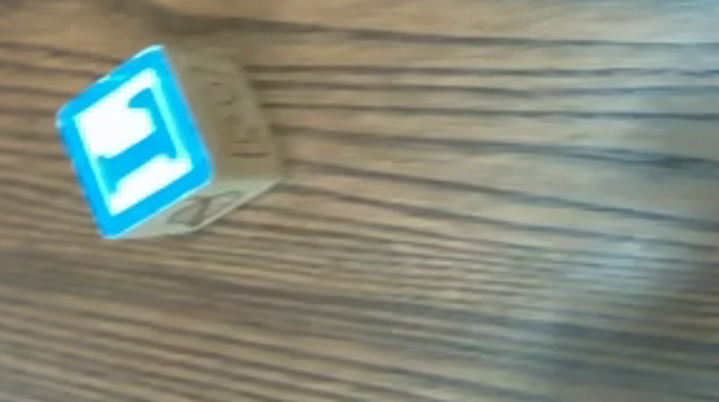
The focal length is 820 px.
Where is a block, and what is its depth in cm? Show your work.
Position in the image: (167, 131)
Endpoints: (80, 181), (254, 102)
Span in pixels = √((254 − 80)² + (181 − 102)²) = 191 px
True span ≈ 4.0 cm
Distance from the camera = focal length × true span ÷ span in pixels = 820 × 4.0 ÷ 191 = 17.2 cm
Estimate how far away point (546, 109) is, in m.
0.160
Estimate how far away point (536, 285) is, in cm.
16.2
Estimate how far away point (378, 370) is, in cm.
17.7
